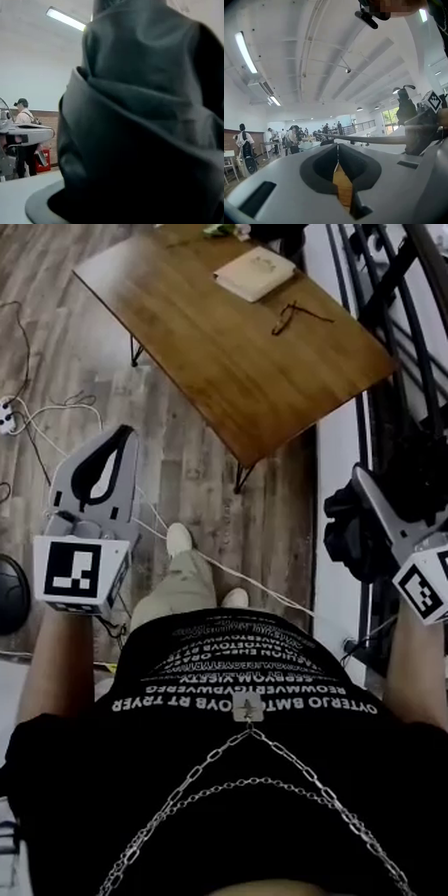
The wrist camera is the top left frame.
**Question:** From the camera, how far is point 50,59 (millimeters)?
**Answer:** 2741 mm

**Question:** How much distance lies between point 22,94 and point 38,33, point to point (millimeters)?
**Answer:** 1294 mm

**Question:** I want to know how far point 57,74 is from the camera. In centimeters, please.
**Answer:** 293.5 cm

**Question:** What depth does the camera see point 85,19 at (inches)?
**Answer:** 86.2 in

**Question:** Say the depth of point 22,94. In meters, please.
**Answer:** 2.429 m

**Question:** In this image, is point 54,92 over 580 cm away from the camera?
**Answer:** No

